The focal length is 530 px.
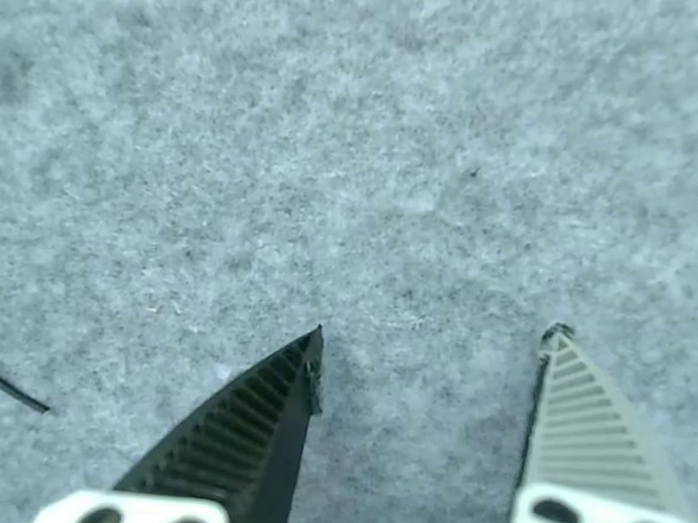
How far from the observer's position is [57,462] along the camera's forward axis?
14.6 cm

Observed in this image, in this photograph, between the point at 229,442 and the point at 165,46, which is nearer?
the point at 229,442

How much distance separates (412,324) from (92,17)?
0.327ft

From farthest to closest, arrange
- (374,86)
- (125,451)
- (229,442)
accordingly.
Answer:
(125,451), (374,86), (229,442)

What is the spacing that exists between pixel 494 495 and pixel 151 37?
0.135 metres

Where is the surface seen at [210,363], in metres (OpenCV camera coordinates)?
(-0.035, 0.026, 0.134)

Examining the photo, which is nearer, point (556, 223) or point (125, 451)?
point (556, 223)

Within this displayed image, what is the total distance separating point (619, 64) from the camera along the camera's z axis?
0.109m

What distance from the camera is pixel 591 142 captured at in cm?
11.3

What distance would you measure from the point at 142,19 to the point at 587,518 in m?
0.125

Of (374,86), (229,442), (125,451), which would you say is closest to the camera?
(229,442)

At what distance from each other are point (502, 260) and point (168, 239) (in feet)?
0.258

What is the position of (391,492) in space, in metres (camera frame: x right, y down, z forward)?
(0.011, 0.060, 0.137)

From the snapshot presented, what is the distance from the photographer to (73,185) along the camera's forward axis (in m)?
0.127

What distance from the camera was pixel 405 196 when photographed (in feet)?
0.393

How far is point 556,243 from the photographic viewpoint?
119 millimetres

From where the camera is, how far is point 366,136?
0.118 metres

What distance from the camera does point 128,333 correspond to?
135mm

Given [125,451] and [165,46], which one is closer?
[165,46]

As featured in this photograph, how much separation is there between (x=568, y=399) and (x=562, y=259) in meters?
0.033

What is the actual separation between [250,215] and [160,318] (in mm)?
36

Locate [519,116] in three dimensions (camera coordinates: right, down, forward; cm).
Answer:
(3.6, -3.1, 11.4)

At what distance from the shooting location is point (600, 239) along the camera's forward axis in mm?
117
